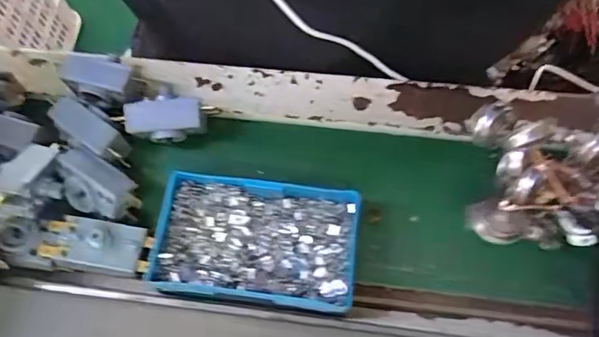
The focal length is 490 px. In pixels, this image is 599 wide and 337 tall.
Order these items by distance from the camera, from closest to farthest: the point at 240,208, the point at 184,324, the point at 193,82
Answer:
the point at 184,324, the point at 240,208, the point at 193,82

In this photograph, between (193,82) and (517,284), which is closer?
(517,284)

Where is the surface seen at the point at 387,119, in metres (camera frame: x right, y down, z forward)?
(0.059, -0.033, 0.329)

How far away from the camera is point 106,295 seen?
0.277m

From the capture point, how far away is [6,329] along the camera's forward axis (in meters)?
0.266

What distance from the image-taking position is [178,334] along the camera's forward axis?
266 millimetres

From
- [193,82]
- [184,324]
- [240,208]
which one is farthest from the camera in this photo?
[193,82]

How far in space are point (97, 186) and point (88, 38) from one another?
1.033m

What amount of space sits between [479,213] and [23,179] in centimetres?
26.0

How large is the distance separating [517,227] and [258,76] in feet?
0.634

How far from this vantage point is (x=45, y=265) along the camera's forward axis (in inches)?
11.38

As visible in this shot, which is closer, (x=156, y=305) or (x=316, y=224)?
(x=156, y=305)

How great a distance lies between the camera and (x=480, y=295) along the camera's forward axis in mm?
289

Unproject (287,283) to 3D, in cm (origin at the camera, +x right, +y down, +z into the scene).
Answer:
(-0.7, 6.7, 28.8)

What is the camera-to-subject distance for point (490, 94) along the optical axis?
1.090 feet

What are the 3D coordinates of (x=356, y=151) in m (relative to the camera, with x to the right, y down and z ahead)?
(0.040, -0.011, 0.338)

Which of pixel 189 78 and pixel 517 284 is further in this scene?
pixel 189 78

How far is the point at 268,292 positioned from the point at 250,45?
17.9cm

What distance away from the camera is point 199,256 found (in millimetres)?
294

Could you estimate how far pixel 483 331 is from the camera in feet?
0.921

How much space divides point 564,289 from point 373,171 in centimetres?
12.9

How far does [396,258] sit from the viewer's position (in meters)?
0.305

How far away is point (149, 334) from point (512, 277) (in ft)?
0.681
